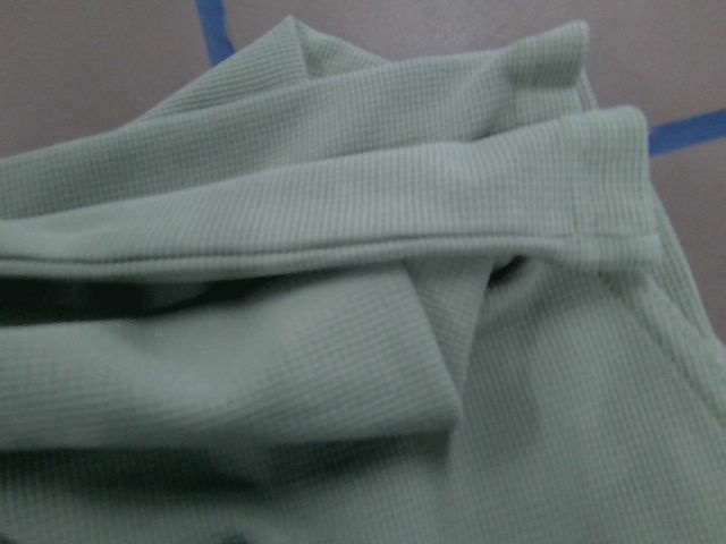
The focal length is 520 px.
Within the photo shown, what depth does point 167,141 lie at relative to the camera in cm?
17.3

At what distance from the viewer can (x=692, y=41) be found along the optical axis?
192 millimetres

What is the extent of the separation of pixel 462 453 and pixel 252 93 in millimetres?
138

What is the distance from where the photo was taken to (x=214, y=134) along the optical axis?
174 mm

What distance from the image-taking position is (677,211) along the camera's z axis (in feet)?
0.584

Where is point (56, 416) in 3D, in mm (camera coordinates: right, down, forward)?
(-81, 39, 138)

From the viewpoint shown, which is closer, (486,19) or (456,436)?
(456,436)

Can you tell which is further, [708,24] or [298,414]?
[708,24]

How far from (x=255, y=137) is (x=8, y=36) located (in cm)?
12.0

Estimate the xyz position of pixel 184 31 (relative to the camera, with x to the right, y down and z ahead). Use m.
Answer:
(-0.069, -0.092, 0.202)

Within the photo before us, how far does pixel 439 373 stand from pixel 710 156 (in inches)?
5.02

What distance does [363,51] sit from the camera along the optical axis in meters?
0.189

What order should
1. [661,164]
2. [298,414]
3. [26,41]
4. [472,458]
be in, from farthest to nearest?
[26,41] > [661,164] > [472,458] > [298,414]

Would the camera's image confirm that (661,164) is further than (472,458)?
Yes

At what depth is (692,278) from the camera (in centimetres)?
17.2

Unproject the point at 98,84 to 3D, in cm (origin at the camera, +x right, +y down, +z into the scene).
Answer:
(-10.1, -7.1, 19.9)

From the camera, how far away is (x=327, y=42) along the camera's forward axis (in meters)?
0.190

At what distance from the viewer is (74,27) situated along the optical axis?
205 millimetres

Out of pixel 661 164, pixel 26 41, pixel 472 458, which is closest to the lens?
pixel 472 458

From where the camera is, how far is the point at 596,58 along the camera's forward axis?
0.632 feet

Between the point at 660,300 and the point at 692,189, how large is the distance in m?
0.045

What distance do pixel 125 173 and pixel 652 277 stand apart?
17.5 cm

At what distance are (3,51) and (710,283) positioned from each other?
27.3 centimetres
